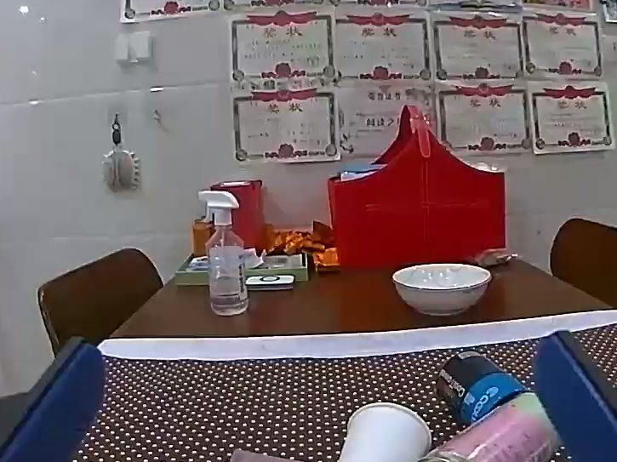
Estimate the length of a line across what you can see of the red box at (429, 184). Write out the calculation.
True size ≈ 42.2 cm
Endpoints: (328, 194), (504, 177)
Size in pixels = √((504 - 328)² + (194 - 177)²) = 177 px
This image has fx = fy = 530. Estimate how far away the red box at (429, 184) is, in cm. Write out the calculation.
Distance from the camera = focal length · true size / size in pixels = 530 · 42.2 / 177 = 126.4 cm
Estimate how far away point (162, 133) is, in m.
1.374
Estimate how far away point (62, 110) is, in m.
1.361
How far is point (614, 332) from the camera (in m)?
0.658
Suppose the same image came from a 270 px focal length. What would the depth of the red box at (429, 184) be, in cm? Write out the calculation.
Distance from the camera = focal length · true size / size in pixels = 270 · 42.2 / 177 = 64.4 cm
